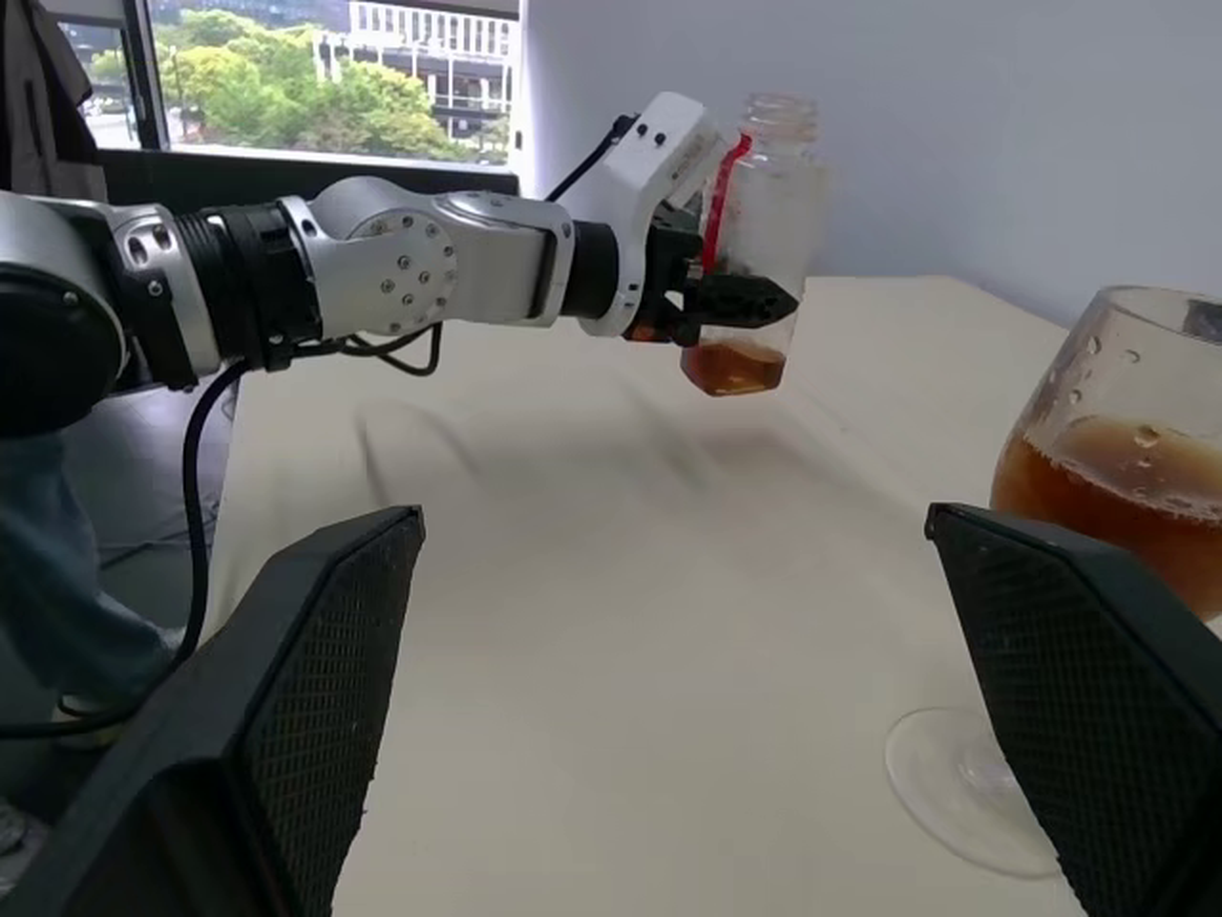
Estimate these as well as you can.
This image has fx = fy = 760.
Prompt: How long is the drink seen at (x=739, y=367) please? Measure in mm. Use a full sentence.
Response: Tip to tip, the drink seen at (x=739, y=367) measures about 56 mm.

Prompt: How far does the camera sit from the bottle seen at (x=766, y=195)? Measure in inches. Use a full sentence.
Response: Looking through the camera, the bottle seen at (x=766, y=195) is about 14.4 in away.

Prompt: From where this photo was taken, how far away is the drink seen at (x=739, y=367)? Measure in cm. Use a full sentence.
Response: The estimated depth of the drink seen at (x=739, y=367) from the camera is 41.0 cm.

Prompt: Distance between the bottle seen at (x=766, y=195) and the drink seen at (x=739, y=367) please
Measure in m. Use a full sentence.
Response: In the real scene, the bottle seen at (x=766, y=195) and the drink seen at (x=739, y=367) are separated by 0.090 m, point to point.

